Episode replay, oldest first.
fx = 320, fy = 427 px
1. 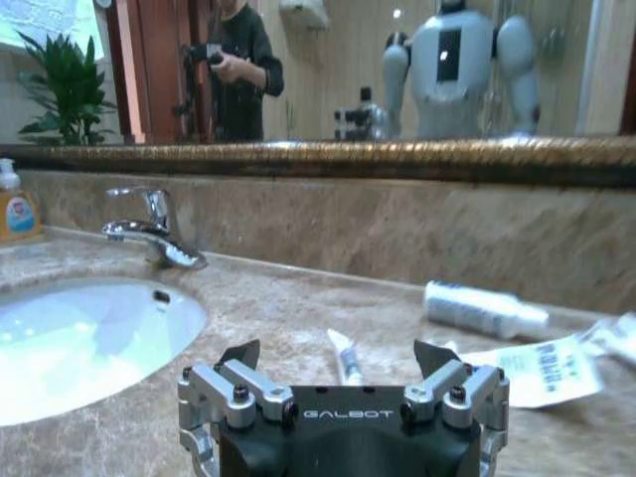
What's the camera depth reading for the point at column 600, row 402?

30.2 cm

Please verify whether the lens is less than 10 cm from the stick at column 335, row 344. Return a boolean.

false

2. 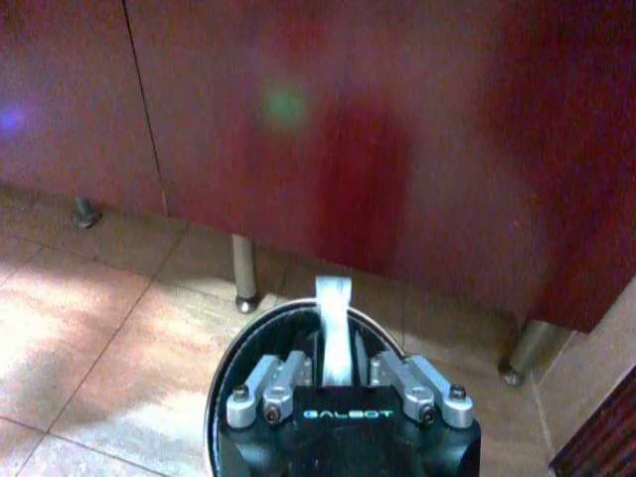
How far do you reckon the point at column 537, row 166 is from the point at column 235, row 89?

40.7 cm

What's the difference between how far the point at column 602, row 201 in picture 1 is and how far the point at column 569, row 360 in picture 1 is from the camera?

11.7 cm

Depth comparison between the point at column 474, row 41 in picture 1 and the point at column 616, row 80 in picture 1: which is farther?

the point at column 616, row 80 in picture 1

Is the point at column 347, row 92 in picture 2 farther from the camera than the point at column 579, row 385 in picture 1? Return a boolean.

true

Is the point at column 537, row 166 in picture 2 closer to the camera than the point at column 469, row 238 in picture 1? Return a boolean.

true

